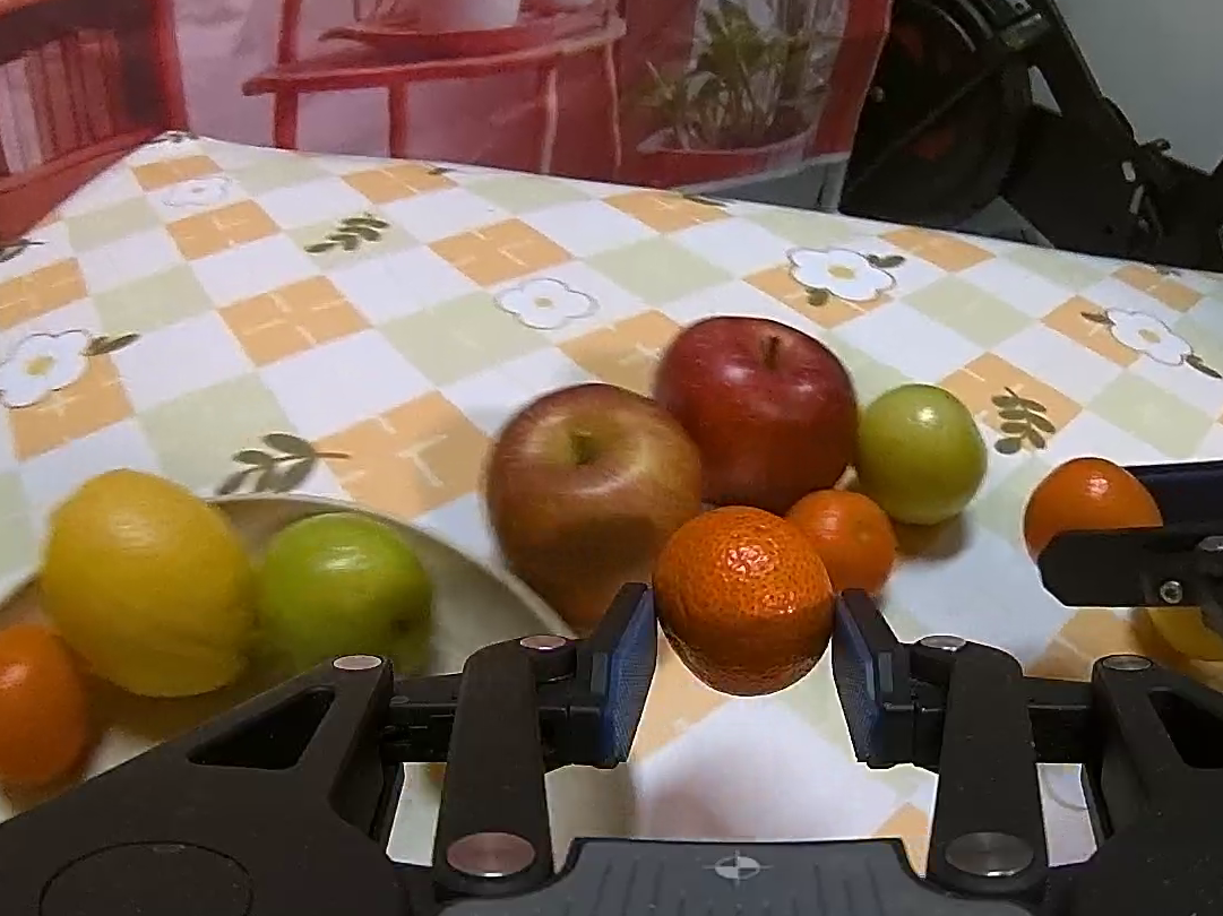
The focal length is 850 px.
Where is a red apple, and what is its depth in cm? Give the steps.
Pixel: (757, 412)
Opposite edges: (717, 316), (806, 497)
Span in pixels = √((806 - 717)² + (497 - 316)²) = 202 px
Physical span ≈ 6.3 cm
Depth = focal length · physical span / span in pixels = 850 · 6.3 / 202 = 26.5 cm
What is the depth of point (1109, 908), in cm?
5.1
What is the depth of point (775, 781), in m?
0.208
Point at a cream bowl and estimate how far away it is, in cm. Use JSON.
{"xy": [497, 593], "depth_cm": 21.1}
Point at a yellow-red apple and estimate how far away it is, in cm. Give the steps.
Pixel: (593, 502)
Opposite edges: (509, 570), (668, 412)
Span in pixels = √((668 - 509)² + (570 - 412)²) = 224 px
Physical span ≈ 6.0 cm
Depth = focal length · physical span / span in pixels = 850 · 6.0 / 224 = 22.8 cm
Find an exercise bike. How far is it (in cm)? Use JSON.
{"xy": [1096, 118], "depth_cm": 101.2}
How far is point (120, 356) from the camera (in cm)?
29.1
